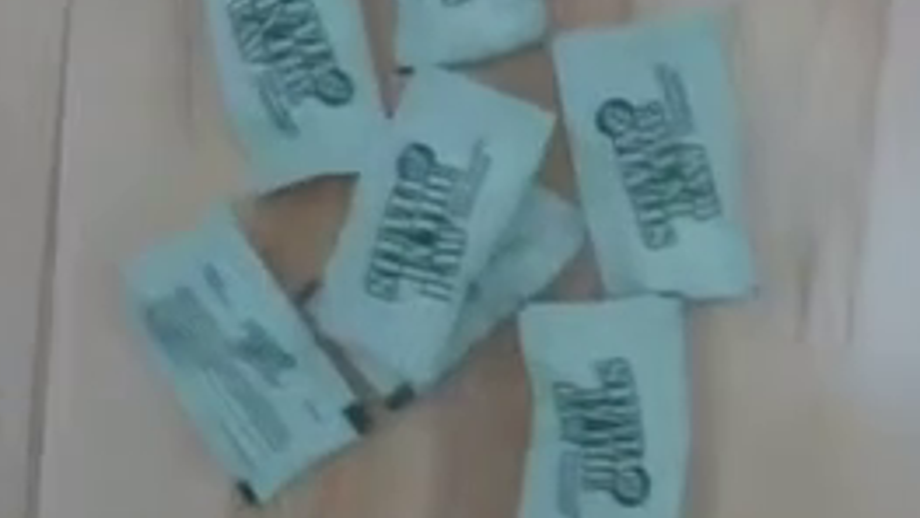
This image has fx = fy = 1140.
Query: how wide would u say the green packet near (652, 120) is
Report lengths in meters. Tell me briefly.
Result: 0.03 m or so.
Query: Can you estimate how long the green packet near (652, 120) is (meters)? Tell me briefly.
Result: around 0.06 m
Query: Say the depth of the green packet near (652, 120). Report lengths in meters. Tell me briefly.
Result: About 0.24 m from the camera.
